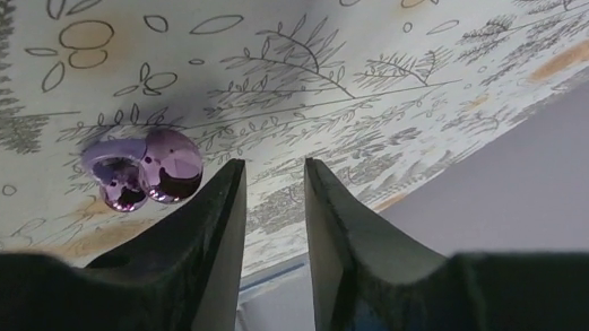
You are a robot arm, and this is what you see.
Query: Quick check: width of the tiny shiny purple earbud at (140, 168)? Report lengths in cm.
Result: 1.5 centimetres
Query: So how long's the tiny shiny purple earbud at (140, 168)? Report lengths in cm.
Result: 2.7 centimetres
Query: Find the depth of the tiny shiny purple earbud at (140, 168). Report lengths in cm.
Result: 12.1 centimetres
